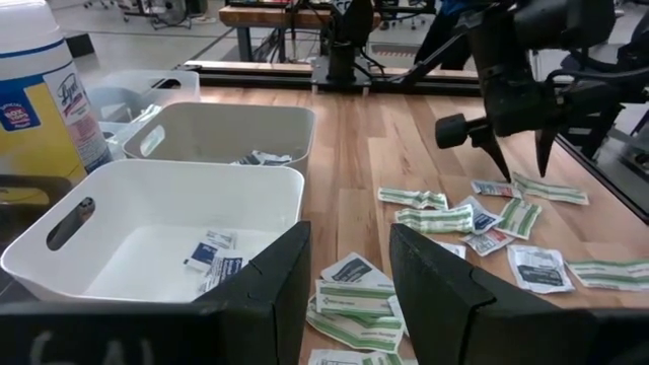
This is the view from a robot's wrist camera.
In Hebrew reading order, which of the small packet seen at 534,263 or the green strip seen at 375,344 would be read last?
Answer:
The green strip
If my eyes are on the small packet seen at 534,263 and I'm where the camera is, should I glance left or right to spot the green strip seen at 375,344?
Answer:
Left
